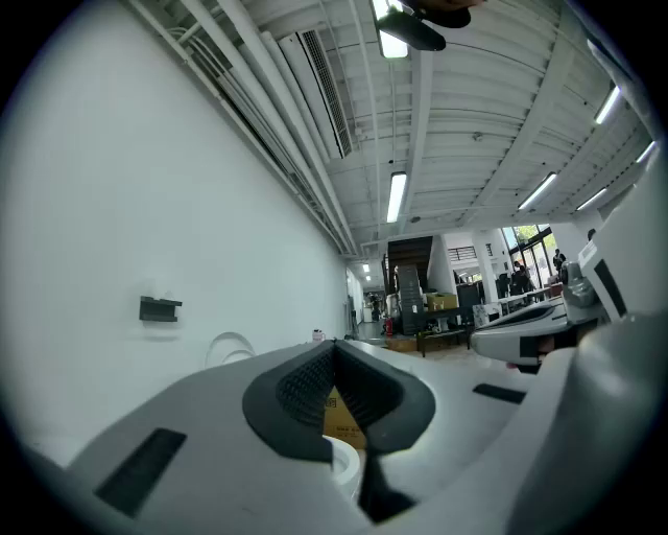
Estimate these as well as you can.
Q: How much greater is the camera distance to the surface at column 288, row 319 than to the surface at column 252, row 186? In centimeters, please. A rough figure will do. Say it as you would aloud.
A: Thirty-one centimetres
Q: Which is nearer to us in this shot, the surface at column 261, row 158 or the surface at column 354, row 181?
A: The surface at column 261, row 158
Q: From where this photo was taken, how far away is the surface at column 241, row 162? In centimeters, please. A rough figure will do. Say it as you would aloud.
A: One hundred nine centimetres
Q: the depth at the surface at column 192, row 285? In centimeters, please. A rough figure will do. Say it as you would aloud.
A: Sixty-seven centimetres
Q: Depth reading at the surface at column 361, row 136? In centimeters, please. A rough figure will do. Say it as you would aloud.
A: One hundred fifty-three centimetres
